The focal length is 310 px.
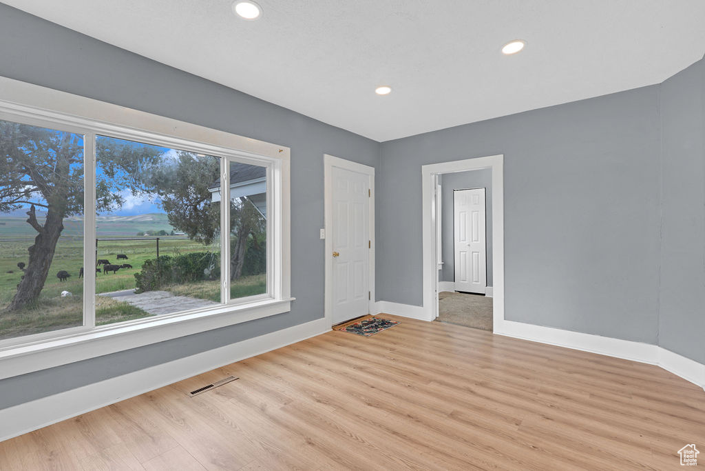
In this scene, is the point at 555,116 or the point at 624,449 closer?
the point at 624,449

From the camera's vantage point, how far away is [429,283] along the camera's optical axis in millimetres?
4469

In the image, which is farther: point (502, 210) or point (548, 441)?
point (502, 210)

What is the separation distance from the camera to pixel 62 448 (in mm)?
1824

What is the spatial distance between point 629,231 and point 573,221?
1.52 feet

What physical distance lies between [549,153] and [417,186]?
166 centimetres

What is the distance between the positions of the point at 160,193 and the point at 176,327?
3.84 ft

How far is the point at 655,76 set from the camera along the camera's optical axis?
9.24 feet

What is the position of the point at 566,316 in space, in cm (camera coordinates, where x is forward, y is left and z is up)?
(341, -233, -89)

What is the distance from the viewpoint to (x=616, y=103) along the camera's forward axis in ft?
10.4

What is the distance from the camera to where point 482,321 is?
441 centimetres

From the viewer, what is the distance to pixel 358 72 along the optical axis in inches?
108

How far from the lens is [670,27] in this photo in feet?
7.02

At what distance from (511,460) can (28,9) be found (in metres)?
3.93

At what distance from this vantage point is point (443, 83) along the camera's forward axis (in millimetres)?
2941

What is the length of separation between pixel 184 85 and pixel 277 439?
9.33ft

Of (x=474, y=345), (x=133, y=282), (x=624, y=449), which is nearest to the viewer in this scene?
(x=624, y=449)

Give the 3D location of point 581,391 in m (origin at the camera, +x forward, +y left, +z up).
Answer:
(2.47, -1.81, -1.23)

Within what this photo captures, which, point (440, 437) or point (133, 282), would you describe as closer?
point (440, 437)

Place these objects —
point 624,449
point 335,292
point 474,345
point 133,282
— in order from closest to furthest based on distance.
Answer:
point 624,449 → point 133,282 → point 474,345 → point 335,292

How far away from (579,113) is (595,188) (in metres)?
0.83

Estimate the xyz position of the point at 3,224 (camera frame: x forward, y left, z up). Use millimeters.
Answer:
(2031, 2269, 72)

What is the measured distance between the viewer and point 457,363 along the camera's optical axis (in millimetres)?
3010
